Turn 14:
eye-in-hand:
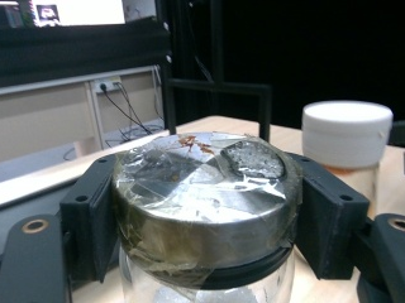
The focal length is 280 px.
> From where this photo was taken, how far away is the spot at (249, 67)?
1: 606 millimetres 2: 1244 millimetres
2
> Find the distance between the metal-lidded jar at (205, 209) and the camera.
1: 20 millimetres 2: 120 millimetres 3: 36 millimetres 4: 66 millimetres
4
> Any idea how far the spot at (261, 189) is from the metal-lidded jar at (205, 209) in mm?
17 millimetres
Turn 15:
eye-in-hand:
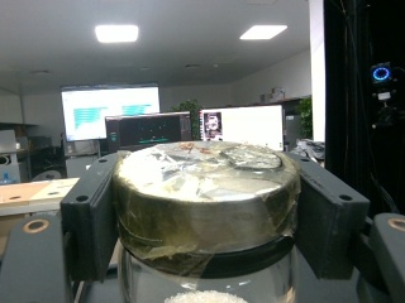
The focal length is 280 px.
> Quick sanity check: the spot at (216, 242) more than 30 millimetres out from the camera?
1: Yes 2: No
1
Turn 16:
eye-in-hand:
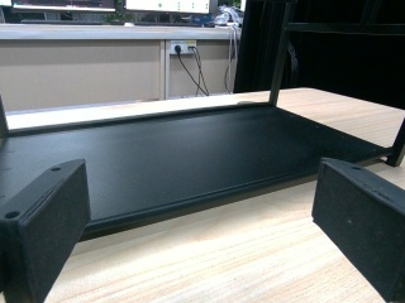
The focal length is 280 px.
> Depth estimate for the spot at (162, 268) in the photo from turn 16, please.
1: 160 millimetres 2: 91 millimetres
1
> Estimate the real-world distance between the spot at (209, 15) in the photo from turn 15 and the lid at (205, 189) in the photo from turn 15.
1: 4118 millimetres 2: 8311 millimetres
1
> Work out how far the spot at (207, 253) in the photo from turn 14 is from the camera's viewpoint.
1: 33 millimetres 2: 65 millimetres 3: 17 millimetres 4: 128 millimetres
2
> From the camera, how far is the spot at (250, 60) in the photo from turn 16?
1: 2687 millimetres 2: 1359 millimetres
2
